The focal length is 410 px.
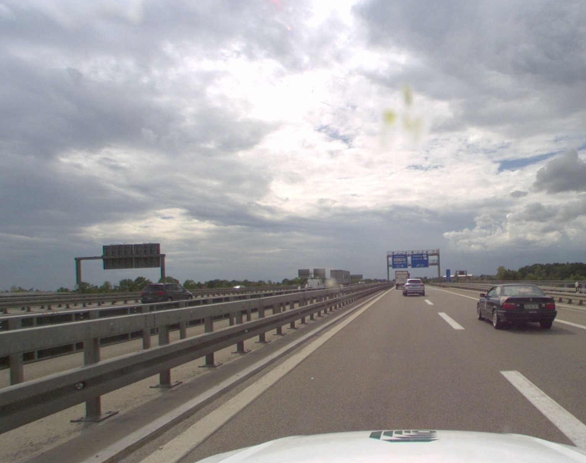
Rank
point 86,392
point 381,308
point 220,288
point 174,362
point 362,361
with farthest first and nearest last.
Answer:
point 220,288
point 381,308
point 362,361
point 174,362
point 86,392

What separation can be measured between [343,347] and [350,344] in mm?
384

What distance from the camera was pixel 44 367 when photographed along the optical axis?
9244 millimetres

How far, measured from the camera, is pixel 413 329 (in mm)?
11190

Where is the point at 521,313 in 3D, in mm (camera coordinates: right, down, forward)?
(5842, 2036, 9345)

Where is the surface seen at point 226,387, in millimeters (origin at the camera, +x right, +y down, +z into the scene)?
(-874, 2124, 5853)

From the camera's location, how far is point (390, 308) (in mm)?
19842

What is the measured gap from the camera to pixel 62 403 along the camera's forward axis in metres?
4.13

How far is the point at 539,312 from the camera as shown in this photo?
362 inches

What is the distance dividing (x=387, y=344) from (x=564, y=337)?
437cm

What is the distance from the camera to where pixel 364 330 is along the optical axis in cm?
1165

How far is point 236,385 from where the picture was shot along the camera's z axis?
6068 mm

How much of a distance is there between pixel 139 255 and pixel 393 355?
7511 cm

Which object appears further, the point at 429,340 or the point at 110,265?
the point at 110,265

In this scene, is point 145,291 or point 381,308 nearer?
point 381,308

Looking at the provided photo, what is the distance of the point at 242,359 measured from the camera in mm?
7797

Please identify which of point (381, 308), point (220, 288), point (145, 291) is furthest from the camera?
point (220, 288)

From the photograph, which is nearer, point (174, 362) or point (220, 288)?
point (174, 362)

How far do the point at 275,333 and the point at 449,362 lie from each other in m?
5.54

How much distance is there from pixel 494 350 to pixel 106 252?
8063 centimetres

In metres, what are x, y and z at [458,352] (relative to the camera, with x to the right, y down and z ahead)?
(3.24, 2.34, 7.39)

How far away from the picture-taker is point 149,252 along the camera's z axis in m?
78.2

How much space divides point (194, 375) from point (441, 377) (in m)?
3.74
